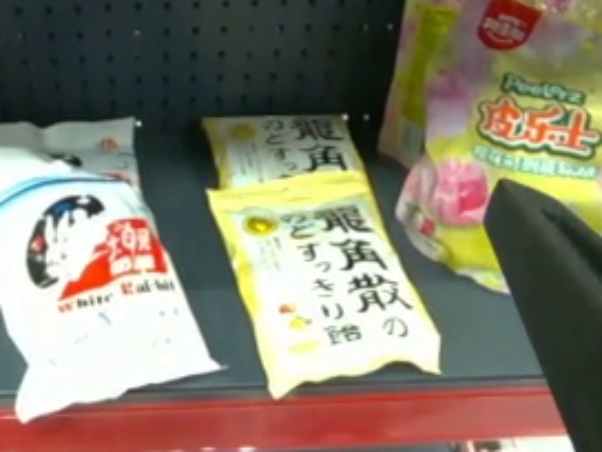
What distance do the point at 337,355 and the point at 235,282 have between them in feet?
0.306

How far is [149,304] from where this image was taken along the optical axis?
451 millimetres

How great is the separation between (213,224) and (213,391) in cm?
14.6

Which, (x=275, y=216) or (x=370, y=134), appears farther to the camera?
(x=370, y=134)

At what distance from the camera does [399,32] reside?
24.79 inches

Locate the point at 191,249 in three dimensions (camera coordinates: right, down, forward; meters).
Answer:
(-0.082, 0.018, 0.537)

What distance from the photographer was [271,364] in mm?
468

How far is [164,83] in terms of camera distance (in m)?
0.610

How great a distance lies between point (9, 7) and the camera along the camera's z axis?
53.2cm

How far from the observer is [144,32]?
1.881ft

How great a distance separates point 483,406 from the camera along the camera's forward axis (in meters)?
0.508

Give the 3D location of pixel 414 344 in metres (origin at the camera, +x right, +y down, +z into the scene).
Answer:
(0.072, 0.078, 0.497)

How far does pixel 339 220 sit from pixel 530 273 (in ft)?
1.418

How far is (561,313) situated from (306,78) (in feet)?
1.791

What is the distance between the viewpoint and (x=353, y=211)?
56.9 centimetres

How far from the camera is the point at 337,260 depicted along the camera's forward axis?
52.7cm

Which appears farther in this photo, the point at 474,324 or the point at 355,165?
the point at 355,165

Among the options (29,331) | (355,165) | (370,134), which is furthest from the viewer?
(370,134)

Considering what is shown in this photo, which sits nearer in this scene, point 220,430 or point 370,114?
point 220,430

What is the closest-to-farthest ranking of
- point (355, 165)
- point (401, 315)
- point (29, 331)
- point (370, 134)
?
point (29, 331) → point (401, 315) → point (355, 165) → point (370, 134)

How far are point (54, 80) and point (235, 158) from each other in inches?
6.55

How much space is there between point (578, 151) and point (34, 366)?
369 mm

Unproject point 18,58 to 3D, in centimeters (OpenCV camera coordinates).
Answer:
(-23.0, -13.7, 56.3)
